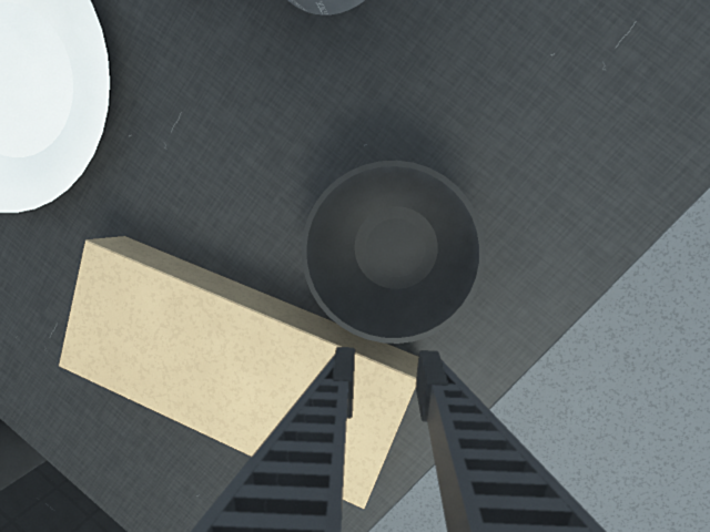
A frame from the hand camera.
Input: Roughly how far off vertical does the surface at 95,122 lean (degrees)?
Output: 75 deg
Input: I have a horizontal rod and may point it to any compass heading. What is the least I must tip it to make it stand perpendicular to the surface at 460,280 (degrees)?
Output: 24 deg
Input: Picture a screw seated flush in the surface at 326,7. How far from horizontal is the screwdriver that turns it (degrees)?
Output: 7 deg
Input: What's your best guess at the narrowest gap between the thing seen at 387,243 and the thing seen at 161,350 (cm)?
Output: 1.3 centimeters
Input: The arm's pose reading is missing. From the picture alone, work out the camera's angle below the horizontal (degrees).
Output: 77 deg
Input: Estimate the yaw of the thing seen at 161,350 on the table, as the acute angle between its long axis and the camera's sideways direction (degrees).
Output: 20 deg
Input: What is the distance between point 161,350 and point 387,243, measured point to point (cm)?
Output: 16.0 centimeters
